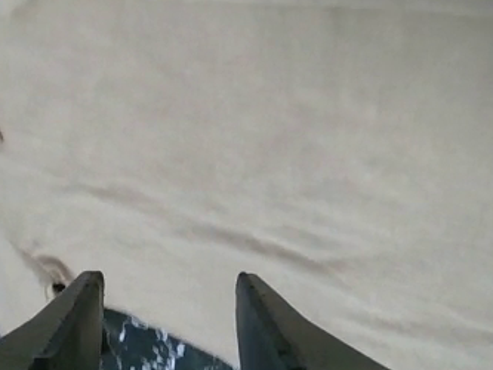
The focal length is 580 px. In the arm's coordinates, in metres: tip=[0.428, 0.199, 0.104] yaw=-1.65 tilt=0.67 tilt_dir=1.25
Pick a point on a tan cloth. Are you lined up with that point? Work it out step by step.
Tan cloth: pixel (338, 73)
Going straight down, the gripper lands at: (326, 126)
Gap right in the picture ≈ 0.000 m
Gap up in the picture ≈ 0.021 m
Picture right, in the arm's axes = (cos(yaw), sin(yaw)) = (cos(-1.65), sin(-1.65)) = (-0.079, -0.997)
Picture up, in the arm's axes = (-sin(yaw), cos(yaw)) = (0.997, -0.079)
Move = gap right × picture right + gap up × picture up = 0.000 × (-0.079, -0.997) + 0.021 × (0.997, -0.079) = (0.021, -0.002) m
Target = tip + move = (0.428, 0.199) + (0.021, -0.002) = (0.449, 0.197) m
Distance to move = √(0.021² + (-0.002)²) = 0.021 m
Lined up (within 0.02 m)? 0.021 ≥ 0.02, so no
